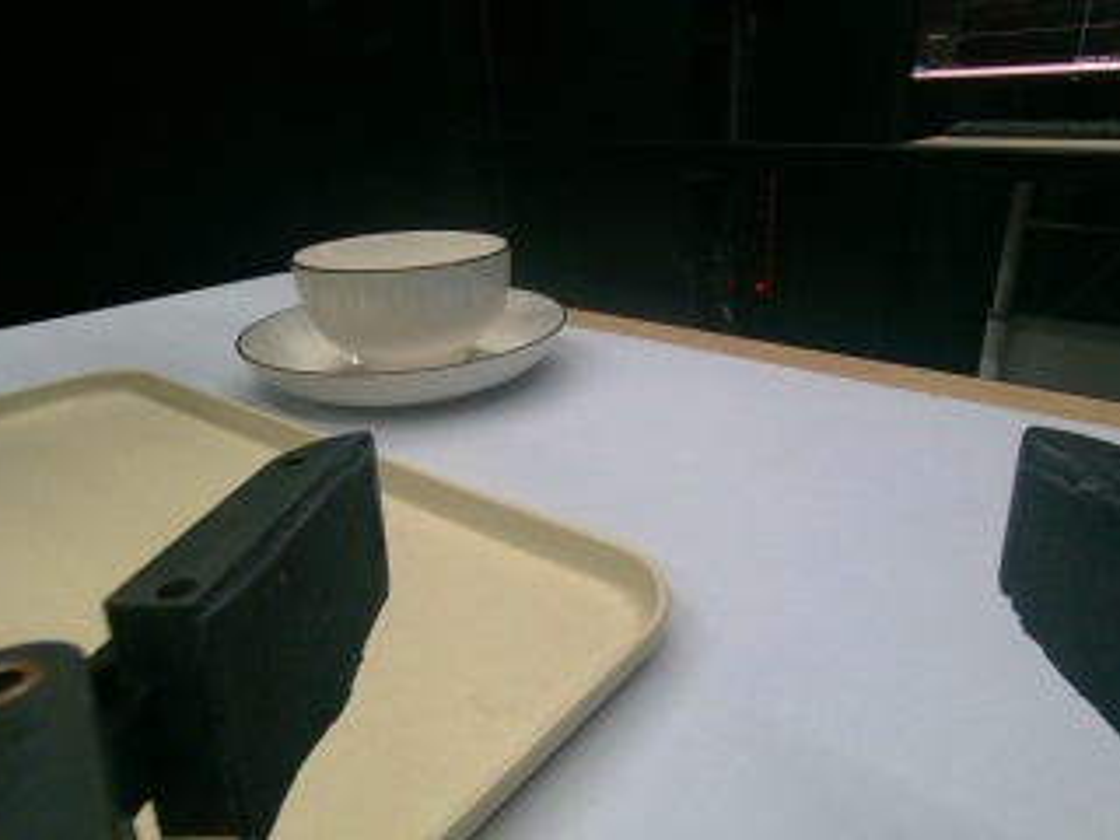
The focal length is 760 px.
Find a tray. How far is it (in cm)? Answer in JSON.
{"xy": [54, 477], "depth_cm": 31.9}
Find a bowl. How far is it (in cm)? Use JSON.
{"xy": [400, 288], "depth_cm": 37.2}
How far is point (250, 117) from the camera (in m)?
1.065
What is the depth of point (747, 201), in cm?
193.2
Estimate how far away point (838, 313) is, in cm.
185.1
